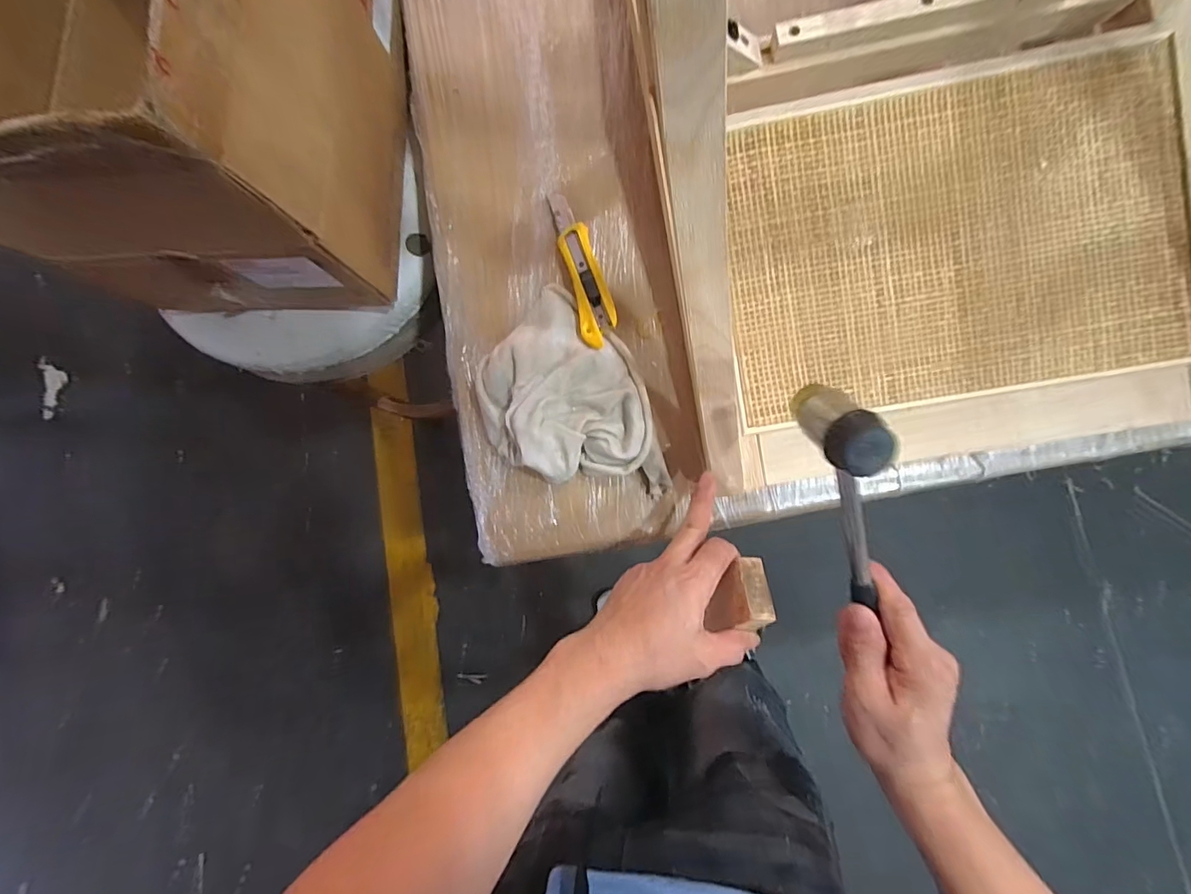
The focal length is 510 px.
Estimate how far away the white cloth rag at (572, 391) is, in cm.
49.3
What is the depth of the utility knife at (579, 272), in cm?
51.2
